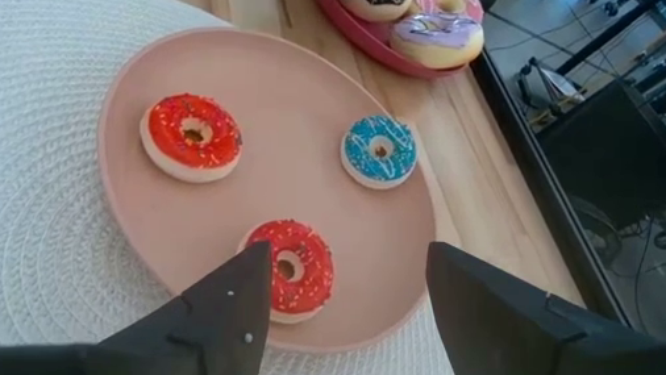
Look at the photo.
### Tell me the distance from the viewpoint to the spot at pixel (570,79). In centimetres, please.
317.1 centimetres

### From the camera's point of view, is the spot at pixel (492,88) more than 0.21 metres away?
Yes

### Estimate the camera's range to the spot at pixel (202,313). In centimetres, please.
6.6 centimetres

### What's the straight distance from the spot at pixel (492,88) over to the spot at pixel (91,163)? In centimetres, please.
40.3 centimetres

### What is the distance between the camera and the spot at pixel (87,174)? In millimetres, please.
190 millimetres

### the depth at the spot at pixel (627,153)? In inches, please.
72.3 inches

